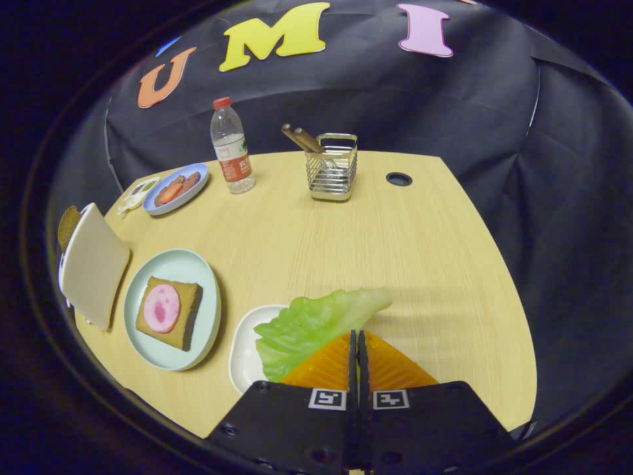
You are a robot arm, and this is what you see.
Q: Can you tell how far the plate at pixel <198, 270> is from the camera, in mm? Digits only.
A: 267
Q: Can you tell how far the leafy greens at pixel <314, 323> is from the camera, in mm? Digits only.
A: 152
Q: Can you tell how far the white tray at pixel <241, 349> is from the camera, in mm? Digits only.
A: 190
